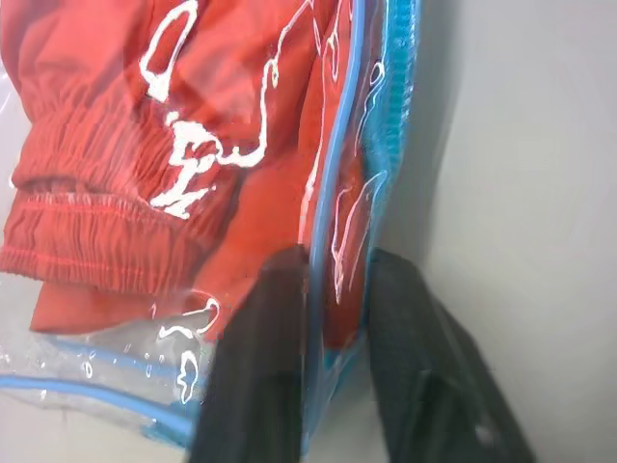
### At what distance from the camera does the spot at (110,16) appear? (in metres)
0.134

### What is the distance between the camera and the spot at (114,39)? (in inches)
5.2

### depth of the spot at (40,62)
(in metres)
0.140

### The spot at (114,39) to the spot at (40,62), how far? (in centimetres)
3.3

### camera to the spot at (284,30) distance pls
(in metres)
0.109

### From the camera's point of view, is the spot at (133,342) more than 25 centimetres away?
nope

